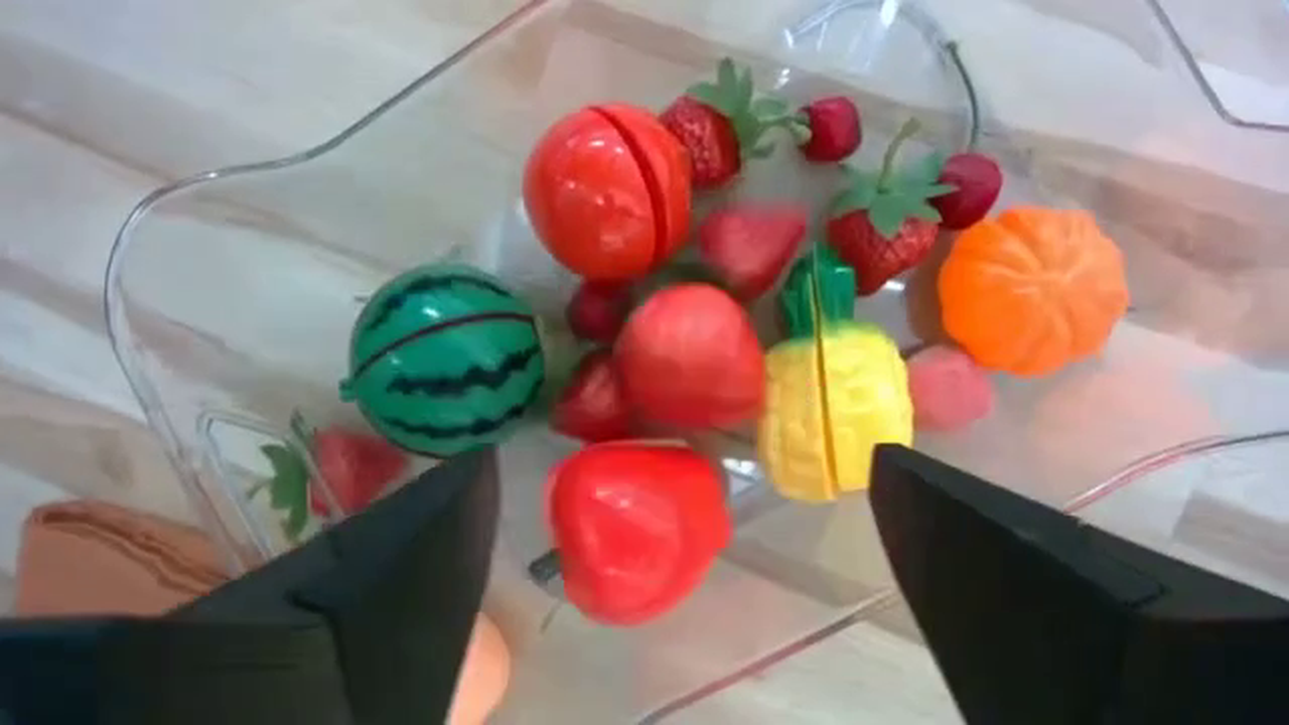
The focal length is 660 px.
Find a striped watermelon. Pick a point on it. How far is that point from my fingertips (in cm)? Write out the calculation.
Where the fingertips would meet: pixel (706, 472), depth ≈ 10.9 cm
Striped watermelon: pixel (446, 361), depth ≈ 19.1 cm
Ahead = object depth - fingertip depth = 19.1 - 10.9 = 8.2 cm
Right of the fingertips ≈ -6.8 cm
Down from the fingertips ≈ -1.8 cm
Total distance = √(ahead² + right² + down²) = √(8.2² + (-6.8)² + (-1.8)²) = 10.8 cm
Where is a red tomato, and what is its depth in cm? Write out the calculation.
Position in the image: (611, 192)
Edge pixels: (607, 105), (607, 280)
Span in pixels = 280 - 105 = 175 px
Physical span ≈ 5.2 cm
Depth = focal length · physical span / span in pixels = 660 · 5.2 / 175 = 19.6 cm
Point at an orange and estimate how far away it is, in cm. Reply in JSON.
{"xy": [1034, 286], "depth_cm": 18.9}
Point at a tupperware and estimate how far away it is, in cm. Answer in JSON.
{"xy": [240, 202], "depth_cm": 26.3}
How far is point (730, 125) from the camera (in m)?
0.209
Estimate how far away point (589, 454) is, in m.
0.202
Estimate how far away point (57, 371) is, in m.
0.277
